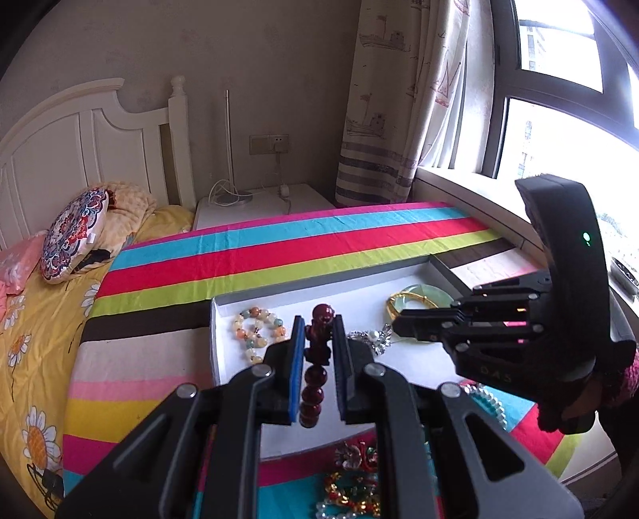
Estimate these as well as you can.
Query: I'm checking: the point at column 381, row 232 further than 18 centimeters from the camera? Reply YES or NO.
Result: YES
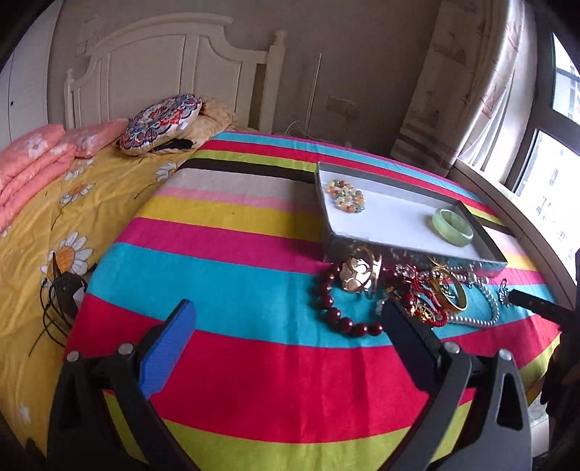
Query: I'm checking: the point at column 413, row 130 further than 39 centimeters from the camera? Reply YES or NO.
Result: YES
